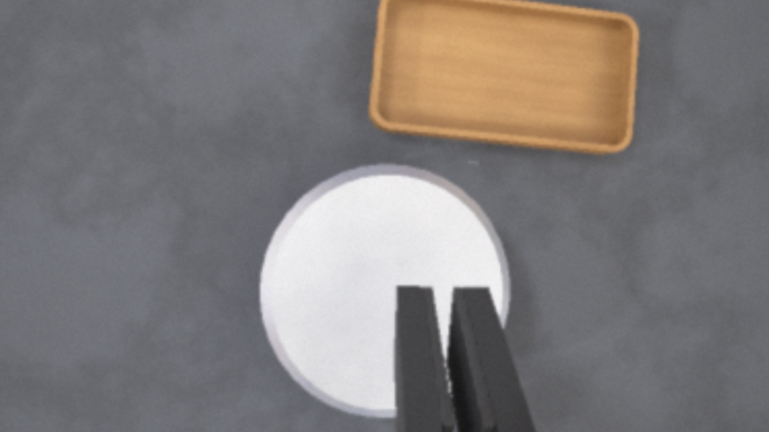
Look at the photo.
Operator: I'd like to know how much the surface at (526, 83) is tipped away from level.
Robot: 0°.
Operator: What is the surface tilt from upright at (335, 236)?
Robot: 90°.
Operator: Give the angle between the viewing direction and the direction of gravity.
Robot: 6°.
